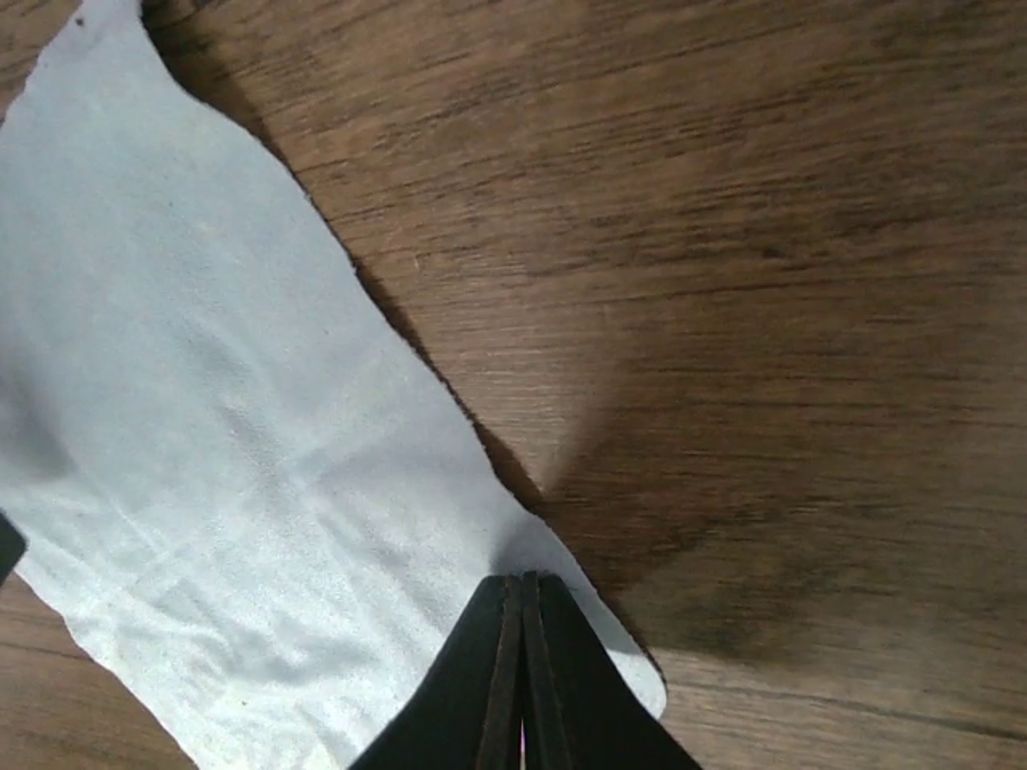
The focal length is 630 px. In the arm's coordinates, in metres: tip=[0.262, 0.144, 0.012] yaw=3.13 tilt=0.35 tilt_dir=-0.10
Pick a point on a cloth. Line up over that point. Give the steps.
Cloth: pixel (262, 512)
Spot straight below the gripper: (525, 600)
Offset right in the image ≈ -0.049 m
Offset up in the image ≈ 0.005 m
Image right, in the arm's axes = (cos(yaw), sin(yaw)) = (cos(3.13), sin(3.13)) = (-1.000, 0.012)
Image up, in the arm's axes = (-sin(yaw), cos(yaw)) = (-0.012, -1.000)
Move = offset right · image right + offset up · image up = -0.049 · (-1.000, 0.012) + 0.005 · (-0.012, -1.000) = (0.049, -0.006) m
New position = tip + move = (0.262, 0.144) + (0.049, -0.006) = (0.311, 0.138) m
Length of the move = √(0.049² + (-0.006)²) = 0.049 m
Lined up before the move (within 0.02 m)? 0.049 ≥ 0.02, so no
